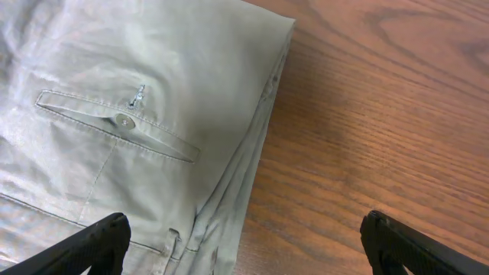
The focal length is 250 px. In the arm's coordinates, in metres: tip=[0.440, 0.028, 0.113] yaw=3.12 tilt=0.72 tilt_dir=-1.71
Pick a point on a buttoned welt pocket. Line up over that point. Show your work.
Buttoned welt pocket: pixel (118, 125)
Where the gripper would land: (231, 214)
Error right in the picture ≈ -0.090 m
Error up in the picture ≈ 0.066 m
Picture right, in the arm's axes = (cos(yaw), sin(yaw)) = (cos(3.12), sin(3.12)) = (-1.000, 0.022)
Picture up, in the arm's axes = (-sin(yaw), cos(yaw)) = (-0.022, -1.000)
Move = error right × picture right + error up × picture up = -0.090 × (-1.000, 0.022) + 0.066 × (-0.022, -1.000) = (0.089, -0.068) m
Target = tip + move = (0.440, 0.028) + (0.089, -0.068) = (0.529, -0.040) m
Distance to move = √(0.089² + (-0.068)²) = 0.112 m
Lined up before the move (within 0.02 m)? 0.112 ≥ 0.02, so no
